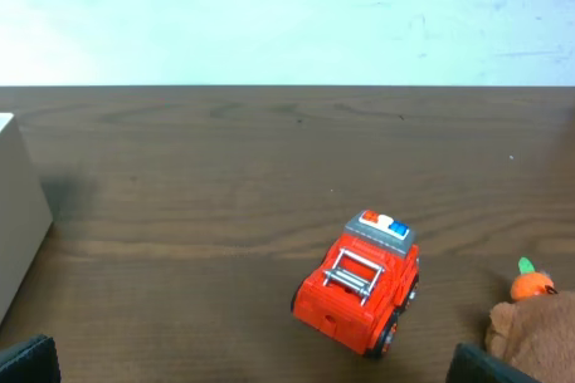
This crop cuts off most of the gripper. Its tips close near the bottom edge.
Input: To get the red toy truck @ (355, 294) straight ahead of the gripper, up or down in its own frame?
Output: down
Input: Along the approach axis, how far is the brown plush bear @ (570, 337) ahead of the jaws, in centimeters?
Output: 8.1 centimeters
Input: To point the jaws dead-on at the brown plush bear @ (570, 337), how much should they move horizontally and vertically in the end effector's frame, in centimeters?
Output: right: 15.2 centimeters; down: 5.7 centimeters
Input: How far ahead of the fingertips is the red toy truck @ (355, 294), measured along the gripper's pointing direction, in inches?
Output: 4.9 inches
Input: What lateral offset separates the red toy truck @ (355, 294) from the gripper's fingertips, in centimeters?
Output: right: 6.2 centimeters
